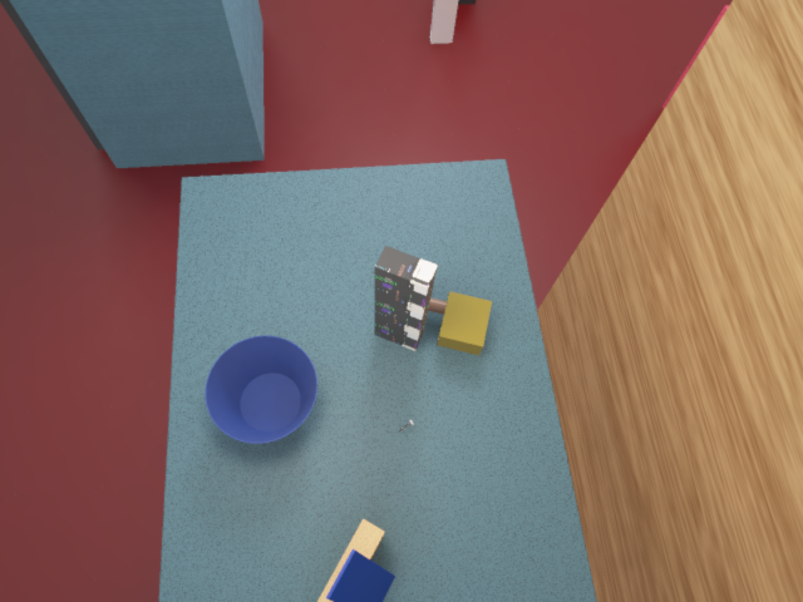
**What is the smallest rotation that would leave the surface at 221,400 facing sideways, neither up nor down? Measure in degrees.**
Around 21 deg

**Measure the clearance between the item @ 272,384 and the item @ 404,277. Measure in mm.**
Around 118mm

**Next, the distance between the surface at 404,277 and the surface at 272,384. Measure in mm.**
Around 321mm

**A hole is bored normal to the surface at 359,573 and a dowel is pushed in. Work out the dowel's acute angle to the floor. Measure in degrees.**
Around 20 deg

